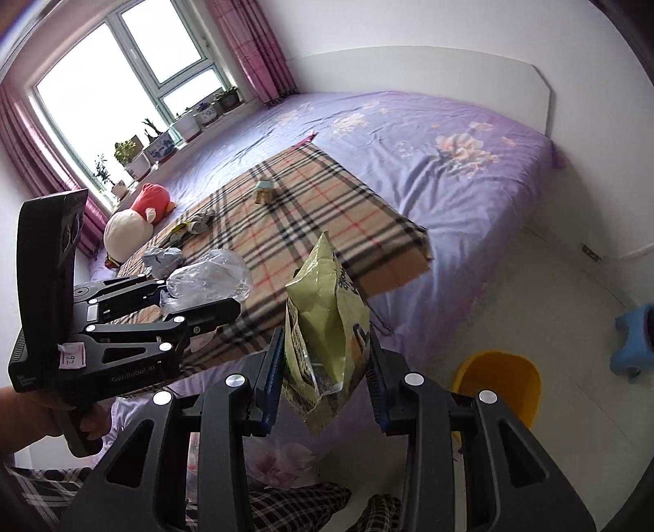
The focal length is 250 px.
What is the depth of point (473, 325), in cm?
82.4
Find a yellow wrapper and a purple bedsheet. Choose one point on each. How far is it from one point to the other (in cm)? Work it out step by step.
Yellow wrapper: pixel (328, 316), depth ≈ 8.8 cm
Purple bedsheet: pixel (464, 170), depth ≈ 62.1 cm
Gap in the image plane ≈ 50.9 cm
Depth gap = 62.1 - 8.8 = 53.3 cm
Straight-line distance = sqrt(gap in the image plane^2 + depth gap^2) = sqrt(50.9^2 + 53.3^2) = 73.7 cm
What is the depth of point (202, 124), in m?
1.549
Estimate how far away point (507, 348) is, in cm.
72.4
